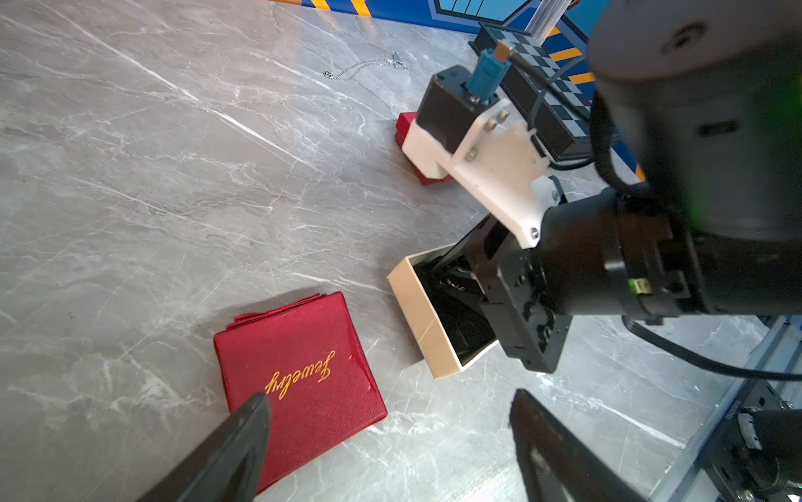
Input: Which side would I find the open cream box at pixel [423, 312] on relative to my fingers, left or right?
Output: right
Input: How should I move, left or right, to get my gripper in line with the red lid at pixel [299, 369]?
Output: left
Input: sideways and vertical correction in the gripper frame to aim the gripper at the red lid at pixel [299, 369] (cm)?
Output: left by 5.9 and down by 5.8
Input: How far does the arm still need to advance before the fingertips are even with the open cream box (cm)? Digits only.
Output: 10.9
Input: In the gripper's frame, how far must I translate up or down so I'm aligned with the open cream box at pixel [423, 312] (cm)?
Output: down by 5.2
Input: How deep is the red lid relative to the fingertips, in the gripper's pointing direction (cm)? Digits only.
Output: 6.4
